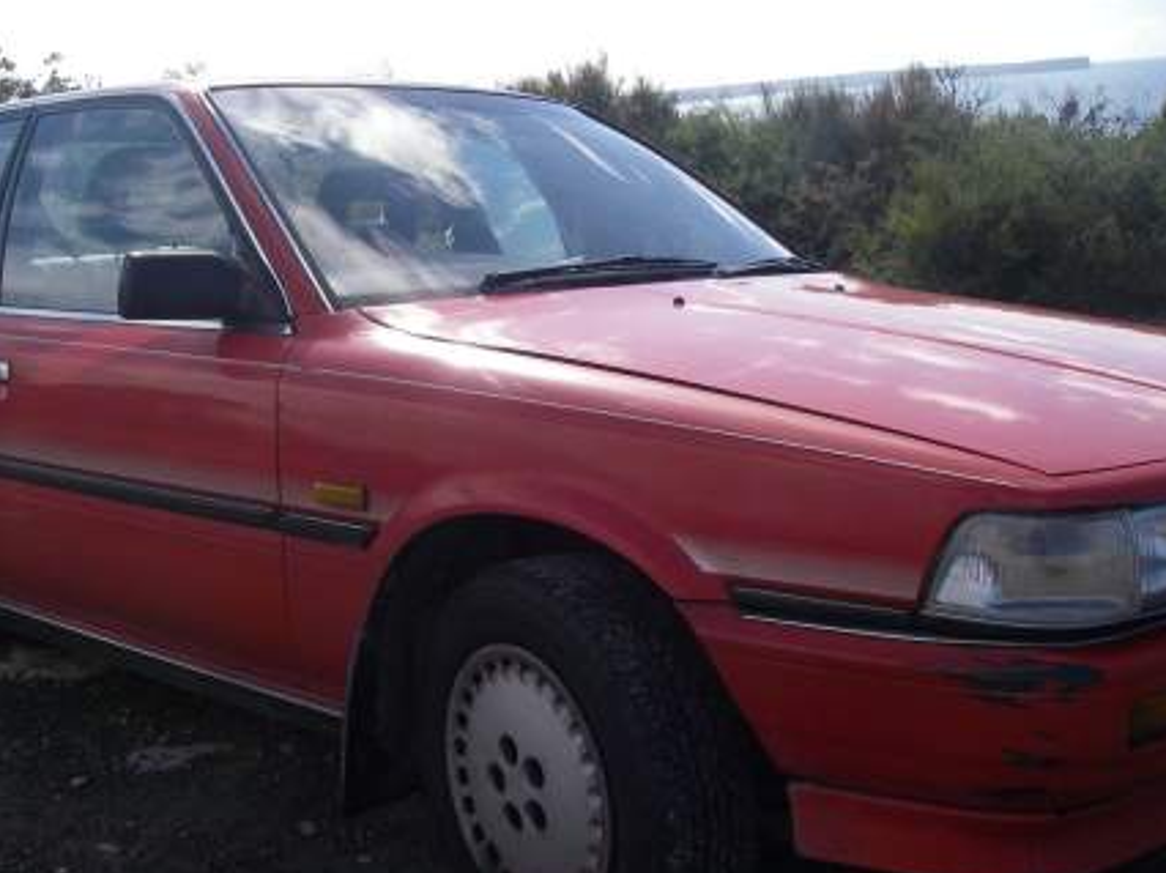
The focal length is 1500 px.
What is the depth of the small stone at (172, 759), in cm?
384.0
